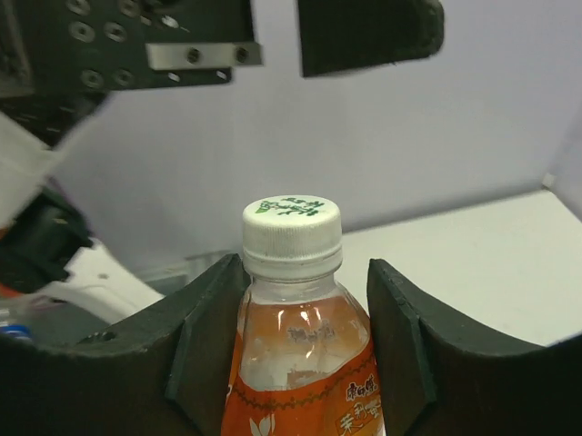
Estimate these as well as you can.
Give me the depth of the spot at pixel column 496, row 120.
1) 1.125 m 2) 0.293 m 3) 0.718 m 4) 0.458 m
Answer: 3) 0.718 m
need distance the spot at pixel column 280, row 304 to the spot at pixel column 9, row 172
1) 0.127 m 2) 0.305 m 3) 0.197 m
Answer: 2) 0.305 m
How far back from the lens is the spot at pixel column 514, row 343?
1) 0.032 m 2) 0.047 m 3) 0.070 m
Answer: 3) 0.070 m
